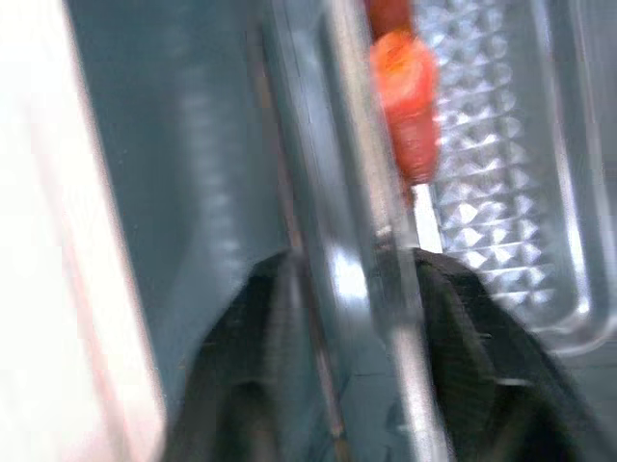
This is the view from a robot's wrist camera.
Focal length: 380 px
[request] How far does the camera sit from the surface at <463, 358>? In meters, please. Just the number.
[reply] 0.064
[request] Calculate the distance from the surface at <509, 69> to the surface at <444, 335>. In meters, please. Just the number.
[reply] 0.208
[request] The surface at <473, 101> is how far from the camera? In meters, please. Just the number.
[reply] 0.215
[request] Camera distance of the surface at <432, 403>? In meters, please. Just the number.
[reply] 0.083
[request] Is the surface at <444, 335> at less than 0.12 meters from the camera? Yes or no?
[reply] yes
